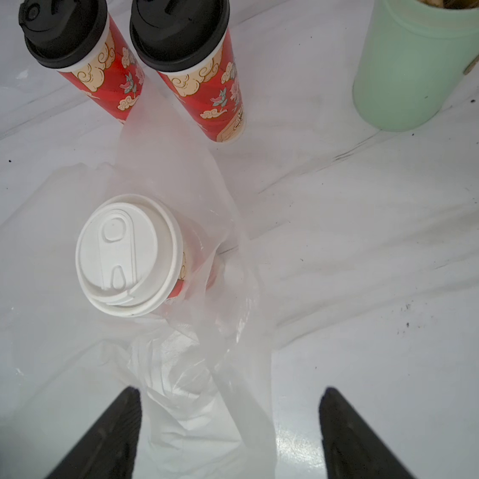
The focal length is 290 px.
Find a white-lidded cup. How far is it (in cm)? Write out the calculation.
Location: (131, 270)
Endpoints: (75, 263), (183, 247)
Apparent span = √((183 − 75)² + (263 − 247)²) = 109 px
Actual span ≈ 8.3 cm
Depth = focal length × actual span ÷ apparent span = 290 × 8.3 ÷ 109 = 22.1 cm
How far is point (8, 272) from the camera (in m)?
0.457
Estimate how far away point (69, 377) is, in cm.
40.0
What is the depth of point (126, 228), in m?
0.211
